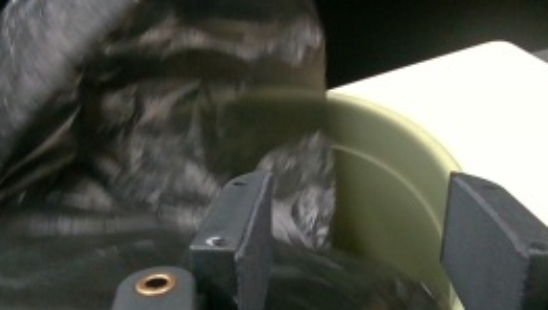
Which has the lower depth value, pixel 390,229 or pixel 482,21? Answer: Pixel 390,229
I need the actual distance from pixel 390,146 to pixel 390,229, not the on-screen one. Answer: Roughly 5 cm
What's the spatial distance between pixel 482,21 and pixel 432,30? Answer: Roughly 17 cm
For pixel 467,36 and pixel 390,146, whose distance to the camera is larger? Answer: Pixel 467,36
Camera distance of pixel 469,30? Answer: Roughly 136 cm
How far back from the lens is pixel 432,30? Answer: Roughly 133 cm
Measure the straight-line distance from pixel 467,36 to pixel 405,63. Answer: Roughly 21 cm
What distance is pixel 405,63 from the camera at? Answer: Roughly 138 cm
